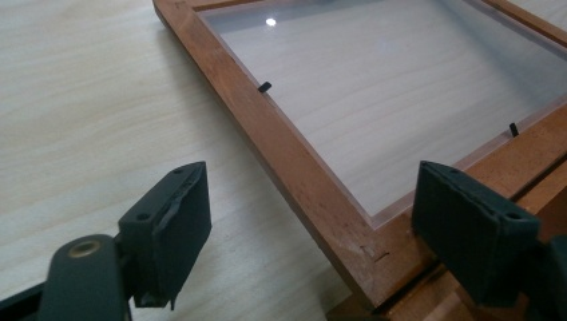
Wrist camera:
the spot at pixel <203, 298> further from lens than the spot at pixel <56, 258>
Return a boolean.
true
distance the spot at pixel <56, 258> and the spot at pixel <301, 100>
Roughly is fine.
Just about 15 cm.
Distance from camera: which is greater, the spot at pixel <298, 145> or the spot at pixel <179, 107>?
The spot at pixel <179, 107> is farther.
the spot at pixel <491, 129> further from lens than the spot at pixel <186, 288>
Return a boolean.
true
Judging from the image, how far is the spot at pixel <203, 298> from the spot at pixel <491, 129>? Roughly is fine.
That's roughly 22 cm.
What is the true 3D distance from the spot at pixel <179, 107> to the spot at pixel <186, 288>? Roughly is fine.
Around 9 cm.
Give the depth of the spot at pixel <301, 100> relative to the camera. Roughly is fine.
18 cm from the camera.
